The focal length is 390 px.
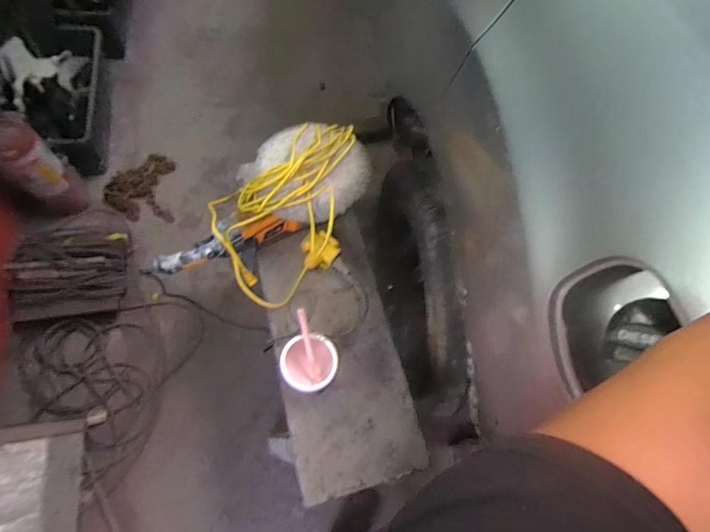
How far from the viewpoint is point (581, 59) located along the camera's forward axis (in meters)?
0.390

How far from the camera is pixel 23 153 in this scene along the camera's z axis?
4.206ft

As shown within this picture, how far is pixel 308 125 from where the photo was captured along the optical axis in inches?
32.78

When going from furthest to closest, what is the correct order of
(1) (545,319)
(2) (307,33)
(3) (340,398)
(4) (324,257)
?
(2) (307,33), (4) (324,257), (3) (340,398), (1) (545,319)

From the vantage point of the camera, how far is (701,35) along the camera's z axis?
1.033 feet

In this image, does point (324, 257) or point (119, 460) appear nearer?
point (324, 257)

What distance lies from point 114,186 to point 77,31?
2.362 feet

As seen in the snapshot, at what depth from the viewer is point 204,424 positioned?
52.27 inches

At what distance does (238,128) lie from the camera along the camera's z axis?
5.671ft

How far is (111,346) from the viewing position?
1262 millimetres

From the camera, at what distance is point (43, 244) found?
120.4 cm

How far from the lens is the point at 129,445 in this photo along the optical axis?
3.976 ft

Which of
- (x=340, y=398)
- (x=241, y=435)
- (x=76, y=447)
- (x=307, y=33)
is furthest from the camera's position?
(x=307, y=33)

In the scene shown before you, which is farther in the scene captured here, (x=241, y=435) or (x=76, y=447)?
(x=241, y=435)

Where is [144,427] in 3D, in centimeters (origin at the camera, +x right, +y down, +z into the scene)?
(-67.2, 51.5, 123.9)

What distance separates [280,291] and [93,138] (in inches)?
47.93

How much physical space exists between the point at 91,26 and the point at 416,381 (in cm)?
198.7

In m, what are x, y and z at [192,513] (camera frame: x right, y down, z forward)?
(-0.520, 0.794, 1.246)

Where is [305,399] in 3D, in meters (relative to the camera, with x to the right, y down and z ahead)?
(-0.097, 0.260, 0.755)

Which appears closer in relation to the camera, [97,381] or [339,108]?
[97,381]

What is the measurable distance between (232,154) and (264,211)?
111.1 centimetres

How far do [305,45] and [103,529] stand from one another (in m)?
2.023

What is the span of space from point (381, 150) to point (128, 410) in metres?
1.220
